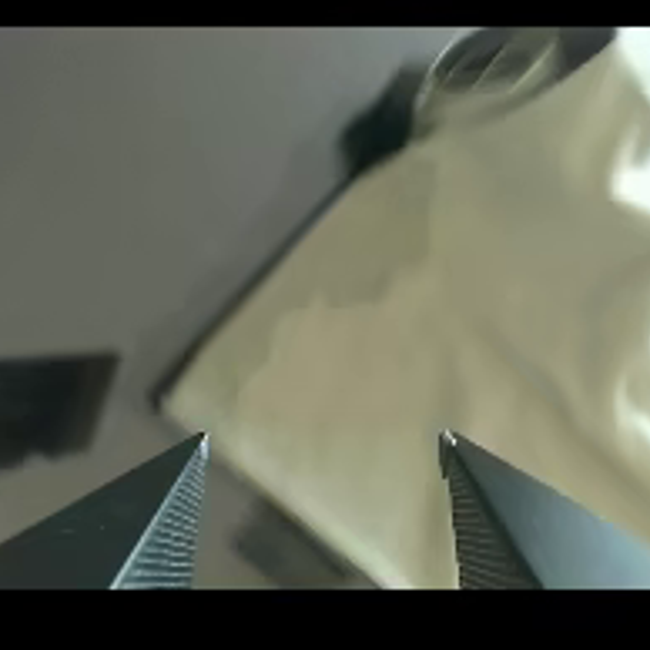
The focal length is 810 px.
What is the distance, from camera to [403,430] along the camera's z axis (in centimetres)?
32.7

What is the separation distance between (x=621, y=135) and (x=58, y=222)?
0.215 metres

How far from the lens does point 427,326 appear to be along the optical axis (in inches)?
13.13

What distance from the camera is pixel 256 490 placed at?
0.301 m

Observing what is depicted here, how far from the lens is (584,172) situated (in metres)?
0.320

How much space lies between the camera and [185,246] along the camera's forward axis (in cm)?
29.2

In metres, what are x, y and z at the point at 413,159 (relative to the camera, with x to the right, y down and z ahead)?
(0.036, -0.068, 0.330)

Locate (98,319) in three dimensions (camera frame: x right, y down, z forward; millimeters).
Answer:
(-78, -2, 276)

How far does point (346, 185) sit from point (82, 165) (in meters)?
0.103

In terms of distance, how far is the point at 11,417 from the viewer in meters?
0.261

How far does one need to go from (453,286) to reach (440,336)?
0.87 inches

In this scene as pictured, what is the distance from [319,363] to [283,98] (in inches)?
4.12

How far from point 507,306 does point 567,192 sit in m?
0.053

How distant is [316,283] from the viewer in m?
0.312

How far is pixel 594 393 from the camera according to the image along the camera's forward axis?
348 mm

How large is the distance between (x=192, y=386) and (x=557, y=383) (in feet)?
0.522

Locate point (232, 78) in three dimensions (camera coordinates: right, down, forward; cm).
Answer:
(-3.5, -9.4, 30.6)

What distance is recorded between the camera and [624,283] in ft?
1.094
